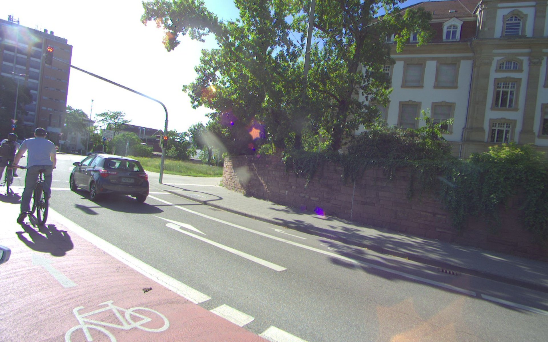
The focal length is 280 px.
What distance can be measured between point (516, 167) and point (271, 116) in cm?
1056

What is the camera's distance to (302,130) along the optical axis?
45.5 ft

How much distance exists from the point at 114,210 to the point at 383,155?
9229 mm

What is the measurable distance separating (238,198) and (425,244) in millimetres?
9260

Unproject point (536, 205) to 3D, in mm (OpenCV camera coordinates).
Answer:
(7195, 722, 7757)

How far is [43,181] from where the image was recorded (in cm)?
579

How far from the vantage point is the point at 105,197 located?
10005mm

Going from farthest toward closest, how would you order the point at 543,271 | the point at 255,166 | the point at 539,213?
the point at 255,166 → the point at 539,213 → the point at 543,271

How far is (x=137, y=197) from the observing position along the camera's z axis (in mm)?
9855

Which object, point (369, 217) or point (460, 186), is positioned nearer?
point (460, 186)

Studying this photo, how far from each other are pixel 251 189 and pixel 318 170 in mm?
5606

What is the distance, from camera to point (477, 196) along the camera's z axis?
8.52m

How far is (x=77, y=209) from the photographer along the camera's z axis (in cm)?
751

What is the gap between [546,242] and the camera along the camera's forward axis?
7.82 metres

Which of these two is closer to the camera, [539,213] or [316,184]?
[539,213]

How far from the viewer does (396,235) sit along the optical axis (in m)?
9.24

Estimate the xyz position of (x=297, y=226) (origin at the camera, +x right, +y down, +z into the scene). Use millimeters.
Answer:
(719, 1506, 9143)

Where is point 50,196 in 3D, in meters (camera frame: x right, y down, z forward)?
(-4.78, 0.37, 5.98)

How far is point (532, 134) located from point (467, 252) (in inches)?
974

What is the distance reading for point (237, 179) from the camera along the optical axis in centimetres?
1899

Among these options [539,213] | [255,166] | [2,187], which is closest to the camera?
[539,213]

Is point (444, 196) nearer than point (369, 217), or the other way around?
point (444, 196)

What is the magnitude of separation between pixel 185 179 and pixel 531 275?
23.6 meters
